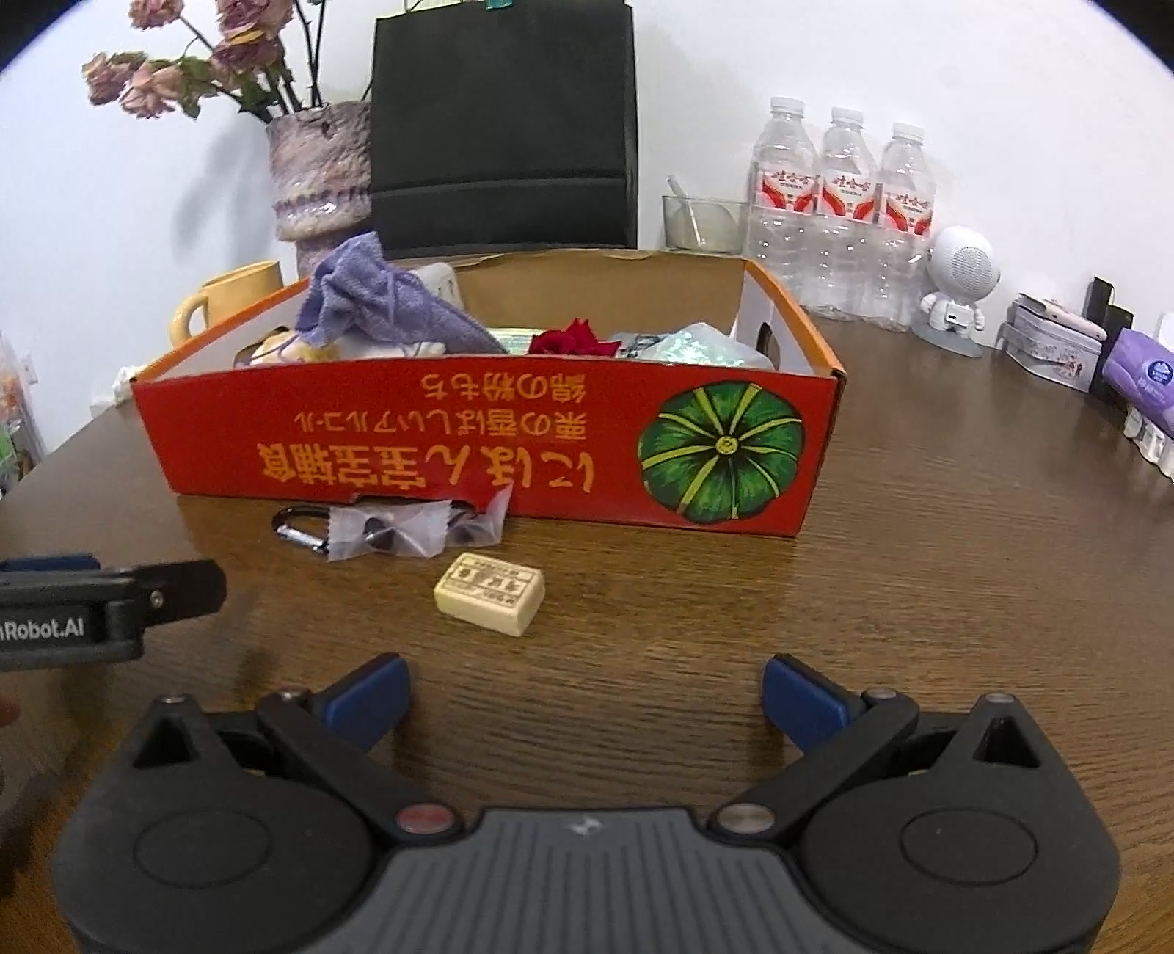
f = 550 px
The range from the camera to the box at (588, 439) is 191 millimeters.
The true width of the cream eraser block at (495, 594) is 23 millimeters.
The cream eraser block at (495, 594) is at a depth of 172 millimeters.
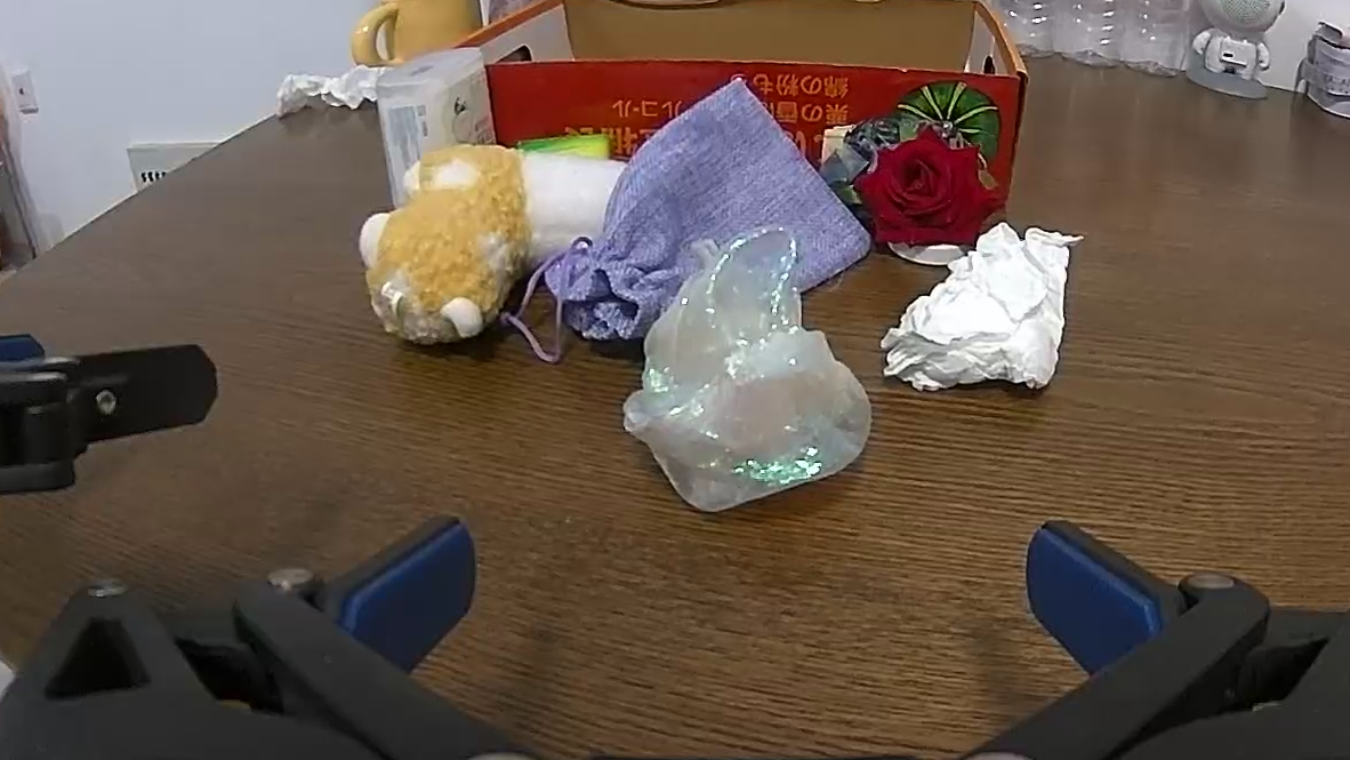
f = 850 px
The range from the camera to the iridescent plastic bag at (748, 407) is 218 millimeters.
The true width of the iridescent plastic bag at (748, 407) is 61 millimeters.
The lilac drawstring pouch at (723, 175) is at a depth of 355 millimeters.
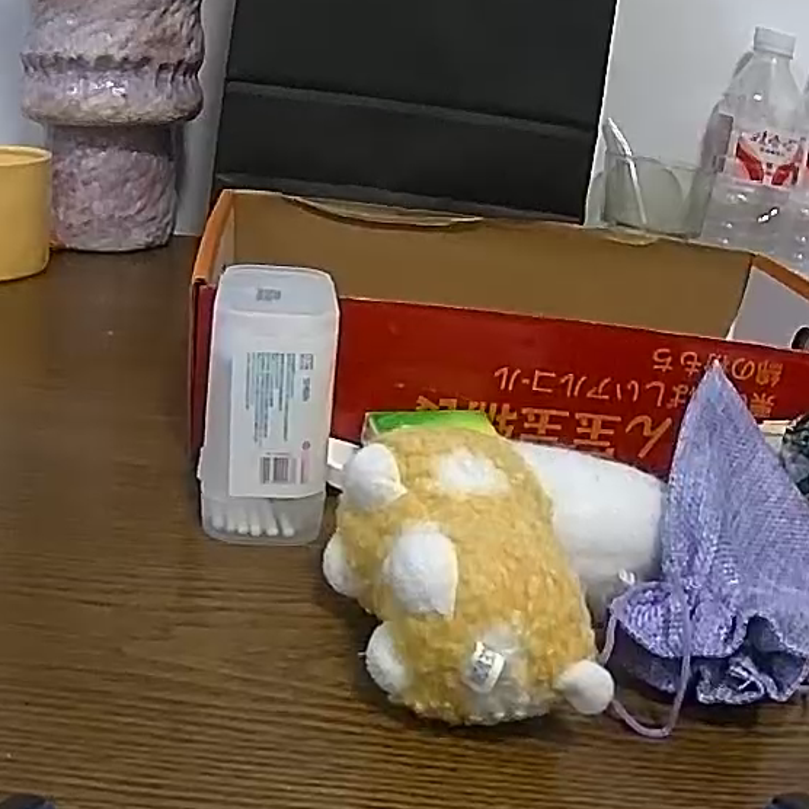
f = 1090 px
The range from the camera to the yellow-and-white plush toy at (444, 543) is 273 millimeters.
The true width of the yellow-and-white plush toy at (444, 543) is 53 millimeters.
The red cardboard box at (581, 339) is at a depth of 415 millimeters.
